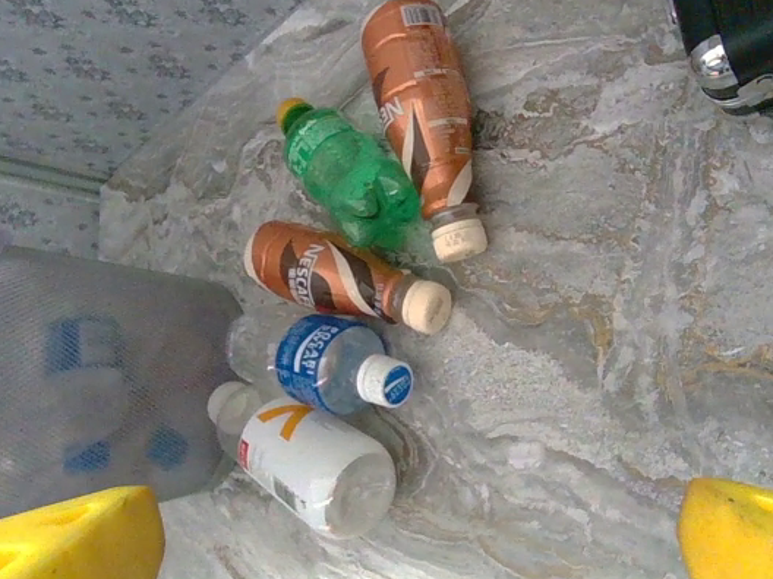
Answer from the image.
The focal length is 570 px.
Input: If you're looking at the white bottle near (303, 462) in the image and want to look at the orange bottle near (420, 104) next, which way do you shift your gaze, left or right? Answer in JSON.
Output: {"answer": "right"}
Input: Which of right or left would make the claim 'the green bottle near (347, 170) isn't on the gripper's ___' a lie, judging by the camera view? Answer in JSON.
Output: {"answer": "left"}
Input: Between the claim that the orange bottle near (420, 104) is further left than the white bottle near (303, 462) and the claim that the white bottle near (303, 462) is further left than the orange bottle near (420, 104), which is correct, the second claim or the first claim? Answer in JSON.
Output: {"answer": "the second claim"}
